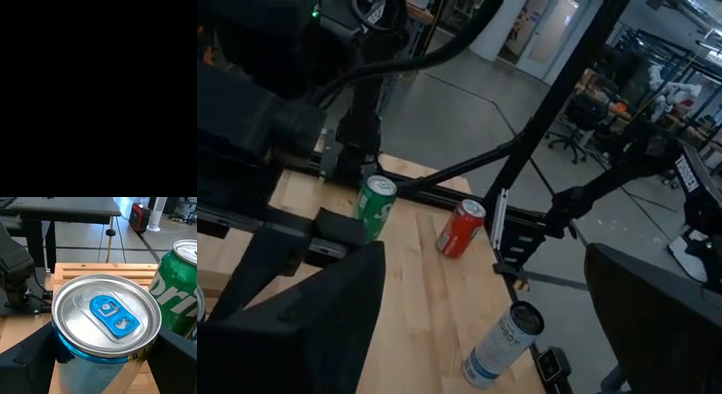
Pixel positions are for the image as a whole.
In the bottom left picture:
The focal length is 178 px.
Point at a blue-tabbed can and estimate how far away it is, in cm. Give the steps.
Pixel: (107, 320)
Opposite edges: (56, 333), (156, 333)
Span in pixels = 156 − 56 = 100 px
Physical span ≈ 4.4 cm
Distance from the camera = focal length × physical span ÷ span in pixels = 178 × 4.4 ÷ 100 = 7.8 cm
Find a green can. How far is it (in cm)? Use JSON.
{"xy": [192, 284], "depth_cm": 15.0}
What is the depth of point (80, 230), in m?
3.018
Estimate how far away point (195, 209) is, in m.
3.751
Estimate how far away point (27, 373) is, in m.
0.060
